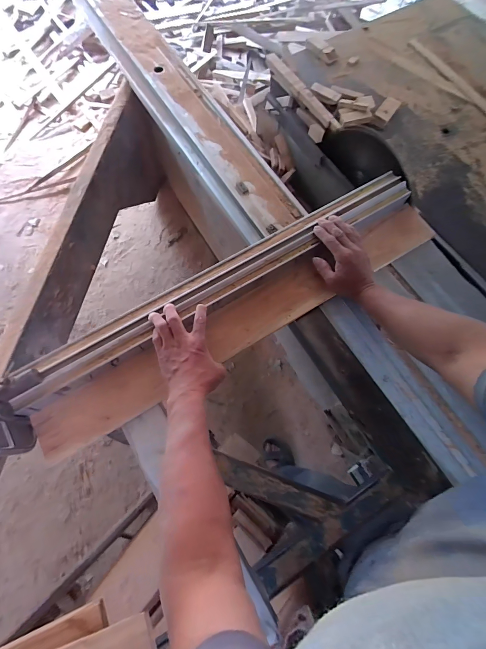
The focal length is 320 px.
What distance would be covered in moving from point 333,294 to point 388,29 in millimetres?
843

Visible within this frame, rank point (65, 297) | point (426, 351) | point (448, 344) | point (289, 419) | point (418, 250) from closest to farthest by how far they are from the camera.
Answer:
point (448, 344) < point (426, 351) < point (418, 250) < point (65, 297) < point (289, 419)

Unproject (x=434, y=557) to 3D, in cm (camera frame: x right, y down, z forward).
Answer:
(16.9, 20.6, 28.4)

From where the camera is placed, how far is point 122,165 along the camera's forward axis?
4.081 feet

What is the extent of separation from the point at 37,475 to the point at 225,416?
801mm

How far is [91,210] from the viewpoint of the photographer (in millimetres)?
1117

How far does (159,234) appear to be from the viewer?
1671 mm

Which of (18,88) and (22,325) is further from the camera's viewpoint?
(18,88)

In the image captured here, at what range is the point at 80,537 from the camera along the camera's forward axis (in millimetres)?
1245

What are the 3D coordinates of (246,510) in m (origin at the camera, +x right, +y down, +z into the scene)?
(0.008, 0.436, 0.753)

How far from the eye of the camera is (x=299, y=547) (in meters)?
0.55

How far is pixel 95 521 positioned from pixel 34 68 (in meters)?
2.56

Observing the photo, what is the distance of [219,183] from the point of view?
0.85m

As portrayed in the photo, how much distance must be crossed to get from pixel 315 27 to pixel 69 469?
2420mm

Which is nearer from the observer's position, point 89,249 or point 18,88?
point 89,249

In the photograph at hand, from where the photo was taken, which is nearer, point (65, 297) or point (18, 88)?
point (65, 297)

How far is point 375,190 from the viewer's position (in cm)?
66.1

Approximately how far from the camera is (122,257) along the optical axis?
163.4 centimetres

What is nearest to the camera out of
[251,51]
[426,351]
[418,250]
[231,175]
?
[426,351]

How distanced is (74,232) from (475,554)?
1.20m

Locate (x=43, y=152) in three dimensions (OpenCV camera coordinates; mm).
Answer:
(-1136, -977, 1829)

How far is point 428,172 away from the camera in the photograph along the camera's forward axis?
0.74m

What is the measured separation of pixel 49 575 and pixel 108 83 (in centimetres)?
245.5
